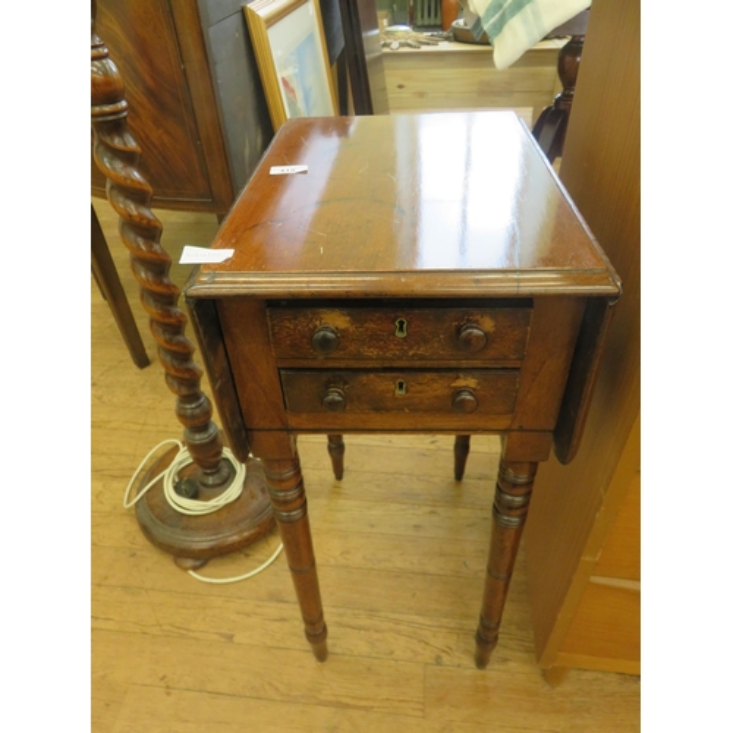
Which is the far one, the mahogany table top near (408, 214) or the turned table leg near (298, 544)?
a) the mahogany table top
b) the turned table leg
b

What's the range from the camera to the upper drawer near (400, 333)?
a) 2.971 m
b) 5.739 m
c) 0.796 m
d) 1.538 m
c

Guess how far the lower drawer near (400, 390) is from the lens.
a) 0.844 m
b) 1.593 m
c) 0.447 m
a

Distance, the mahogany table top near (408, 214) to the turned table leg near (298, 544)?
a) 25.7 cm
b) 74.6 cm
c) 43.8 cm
c

